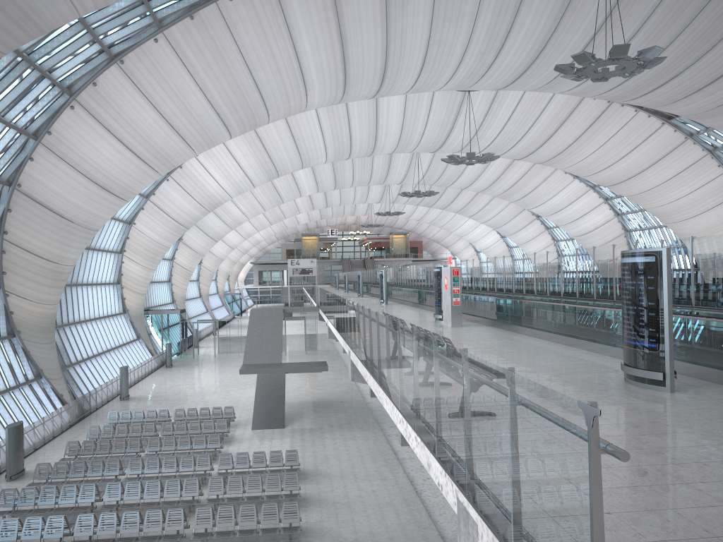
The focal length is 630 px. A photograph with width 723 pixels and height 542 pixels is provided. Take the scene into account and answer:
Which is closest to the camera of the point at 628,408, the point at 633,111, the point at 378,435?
the point at 628,408

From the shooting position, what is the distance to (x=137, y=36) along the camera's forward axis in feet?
78.3

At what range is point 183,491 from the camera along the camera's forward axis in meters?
17.8

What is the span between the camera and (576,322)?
43.5ft

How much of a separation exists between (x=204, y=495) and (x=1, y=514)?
5391 millimetres

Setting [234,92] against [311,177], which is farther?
[311,177]

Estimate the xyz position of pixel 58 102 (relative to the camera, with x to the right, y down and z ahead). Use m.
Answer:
(-11.81, -6.57, 24.43)

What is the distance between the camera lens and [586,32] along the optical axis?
95.0 feet

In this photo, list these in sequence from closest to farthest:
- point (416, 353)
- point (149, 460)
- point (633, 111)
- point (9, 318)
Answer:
point (416, 353) → point (149, 460) → point (9, 318) → point (633, 111)

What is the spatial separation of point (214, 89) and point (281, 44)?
11.6 feet

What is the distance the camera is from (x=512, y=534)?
3536 millimetres

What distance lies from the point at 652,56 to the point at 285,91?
1578cm

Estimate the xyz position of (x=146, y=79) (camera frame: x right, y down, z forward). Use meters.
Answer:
(-8.75, -7.80, 25.49)

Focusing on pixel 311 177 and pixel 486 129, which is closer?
pixel 486 129

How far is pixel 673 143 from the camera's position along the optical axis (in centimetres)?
4679

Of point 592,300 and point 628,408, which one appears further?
point 592,300

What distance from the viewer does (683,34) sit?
2895 centimetres

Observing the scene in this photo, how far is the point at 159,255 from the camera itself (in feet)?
160

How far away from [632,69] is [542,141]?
25.6 meters

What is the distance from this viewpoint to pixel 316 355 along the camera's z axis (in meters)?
52.5

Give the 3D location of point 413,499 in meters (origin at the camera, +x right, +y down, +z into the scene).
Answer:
(1.52, 6.69, 18.35)

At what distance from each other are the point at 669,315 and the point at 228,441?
20.6m

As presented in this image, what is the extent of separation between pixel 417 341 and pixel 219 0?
71.1 feet
